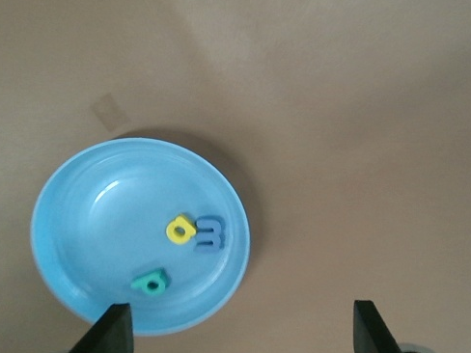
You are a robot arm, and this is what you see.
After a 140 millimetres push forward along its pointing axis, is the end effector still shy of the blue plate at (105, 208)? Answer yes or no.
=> yes
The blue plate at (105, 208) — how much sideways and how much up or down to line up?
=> left: 146 millimetres, then up: 5 millimetres
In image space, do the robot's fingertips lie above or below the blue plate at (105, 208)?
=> below
